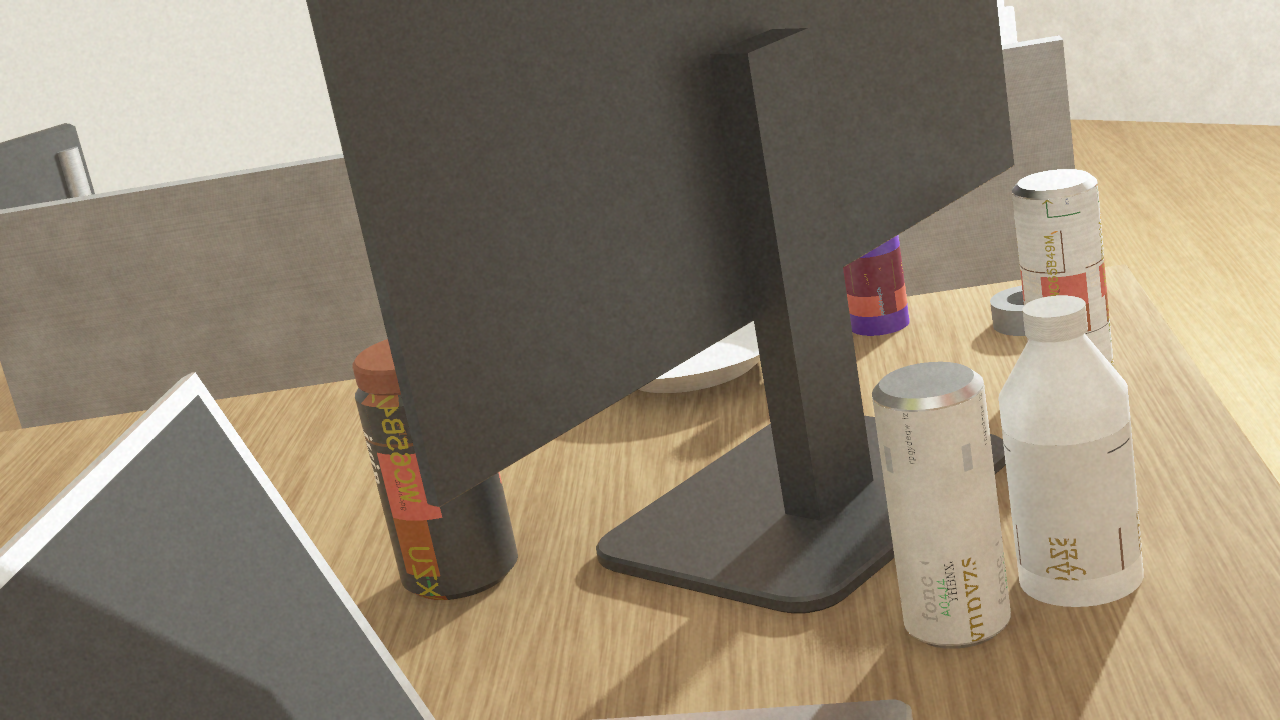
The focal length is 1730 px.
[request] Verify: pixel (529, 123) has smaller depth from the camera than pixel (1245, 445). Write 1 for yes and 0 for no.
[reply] 1
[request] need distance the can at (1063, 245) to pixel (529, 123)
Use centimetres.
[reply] 41.8 cm
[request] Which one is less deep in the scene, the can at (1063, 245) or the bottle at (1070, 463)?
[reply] the bottle
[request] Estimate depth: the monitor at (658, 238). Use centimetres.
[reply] 89.2 cm
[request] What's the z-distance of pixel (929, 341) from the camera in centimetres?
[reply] 124.3 cm
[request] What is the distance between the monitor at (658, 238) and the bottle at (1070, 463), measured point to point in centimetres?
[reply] 23.6 cm
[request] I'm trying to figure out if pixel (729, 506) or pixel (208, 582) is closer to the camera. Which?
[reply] pixel (208, 582)
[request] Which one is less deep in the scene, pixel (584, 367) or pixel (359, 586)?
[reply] pixel (584, 367)
